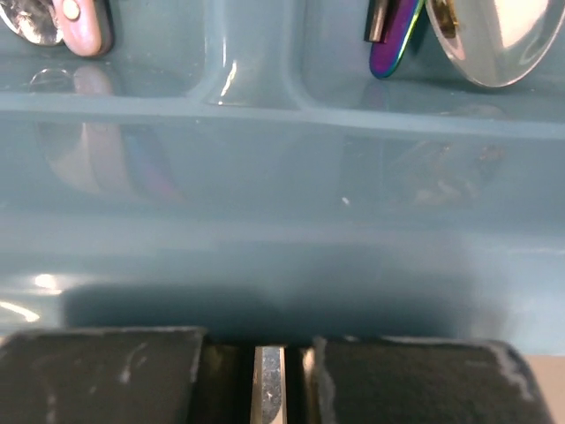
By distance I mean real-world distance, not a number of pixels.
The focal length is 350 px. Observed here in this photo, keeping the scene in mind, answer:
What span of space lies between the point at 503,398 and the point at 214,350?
27 mm

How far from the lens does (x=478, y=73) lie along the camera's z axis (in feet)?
0.322

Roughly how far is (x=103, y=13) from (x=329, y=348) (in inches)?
4.48

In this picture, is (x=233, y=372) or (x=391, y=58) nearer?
(x=233, y=372)

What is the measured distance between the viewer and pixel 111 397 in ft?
0.098

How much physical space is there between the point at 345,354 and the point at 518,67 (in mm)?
108

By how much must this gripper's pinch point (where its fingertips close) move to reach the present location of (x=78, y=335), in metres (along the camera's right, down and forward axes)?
(-0.016, -0.008, -0.116)

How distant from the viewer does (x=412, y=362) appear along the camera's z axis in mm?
32

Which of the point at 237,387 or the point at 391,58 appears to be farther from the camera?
the point at 391,58

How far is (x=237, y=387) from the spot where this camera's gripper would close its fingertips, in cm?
9.7

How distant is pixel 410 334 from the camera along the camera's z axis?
0.058 metres

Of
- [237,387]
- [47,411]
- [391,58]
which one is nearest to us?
[47,411]

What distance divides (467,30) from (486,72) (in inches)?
0.54

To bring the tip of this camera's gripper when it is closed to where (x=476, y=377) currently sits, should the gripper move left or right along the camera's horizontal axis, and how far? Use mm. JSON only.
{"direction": "right", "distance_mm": 21}

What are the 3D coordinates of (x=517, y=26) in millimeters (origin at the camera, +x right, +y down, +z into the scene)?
(66, -53, 97)

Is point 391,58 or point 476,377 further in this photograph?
point 391,58

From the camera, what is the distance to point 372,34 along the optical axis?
0.321 ft

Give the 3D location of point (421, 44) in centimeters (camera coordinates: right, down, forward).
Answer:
(4.3, -5.3, 10.7)

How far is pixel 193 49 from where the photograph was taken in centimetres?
10.7

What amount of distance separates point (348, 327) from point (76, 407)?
40mm

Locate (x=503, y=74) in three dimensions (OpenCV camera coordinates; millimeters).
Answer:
(65, -41, 100)

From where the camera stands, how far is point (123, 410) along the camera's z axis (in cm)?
2.9

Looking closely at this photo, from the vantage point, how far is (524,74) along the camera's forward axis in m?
0.099

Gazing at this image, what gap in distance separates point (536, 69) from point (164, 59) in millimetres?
116

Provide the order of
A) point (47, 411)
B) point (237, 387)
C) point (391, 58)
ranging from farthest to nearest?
point (391, 58), point (237, 387), point (47, 411)

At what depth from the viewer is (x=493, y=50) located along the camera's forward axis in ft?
0.323
